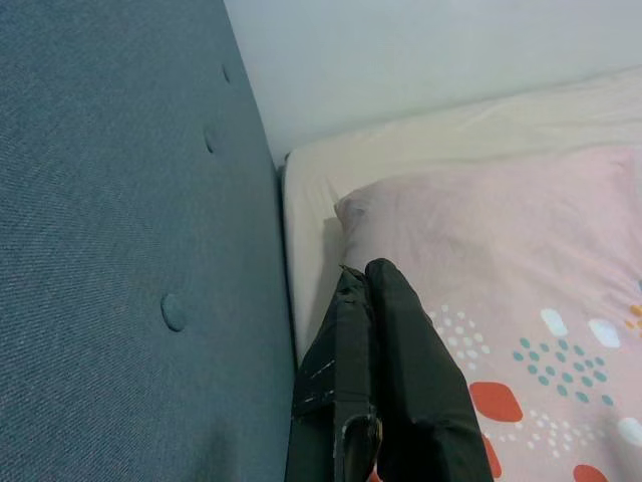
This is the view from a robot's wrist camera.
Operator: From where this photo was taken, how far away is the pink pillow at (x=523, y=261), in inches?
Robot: 15.0 in
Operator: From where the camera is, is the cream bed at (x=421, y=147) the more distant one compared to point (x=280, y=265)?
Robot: yes
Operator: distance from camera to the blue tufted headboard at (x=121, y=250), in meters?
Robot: 0.197 m
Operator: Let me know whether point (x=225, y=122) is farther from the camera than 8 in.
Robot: yes
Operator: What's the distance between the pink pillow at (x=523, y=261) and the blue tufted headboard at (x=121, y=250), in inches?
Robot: 13.3 in
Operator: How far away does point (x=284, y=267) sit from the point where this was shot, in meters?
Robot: 0.700 m
